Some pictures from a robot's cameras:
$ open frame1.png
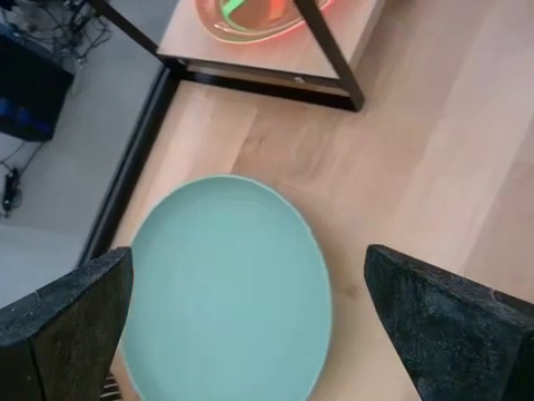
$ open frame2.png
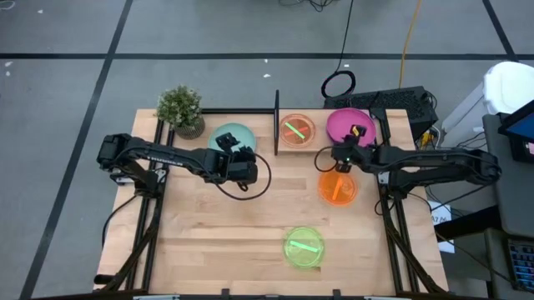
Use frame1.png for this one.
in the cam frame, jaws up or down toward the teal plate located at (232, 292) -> down
